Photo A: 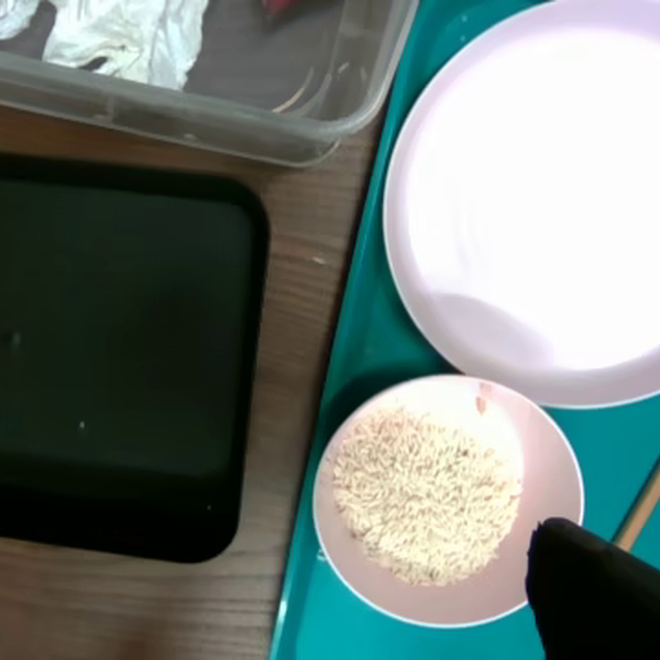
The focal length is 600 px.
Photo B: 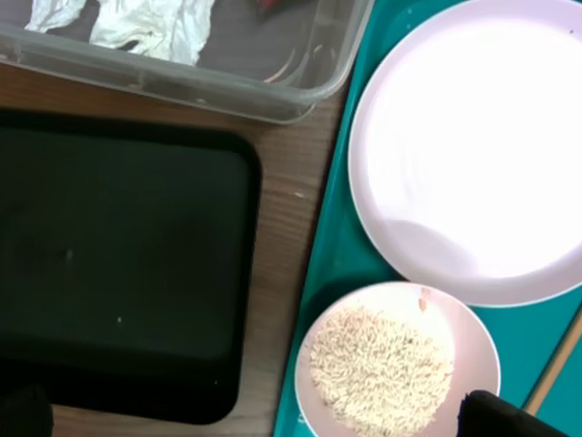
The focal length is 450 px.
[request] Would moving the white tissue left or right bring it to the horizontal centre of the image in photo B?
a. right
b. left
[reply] a
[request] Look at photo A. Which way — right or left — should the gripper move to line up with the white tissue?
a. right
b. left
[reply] b
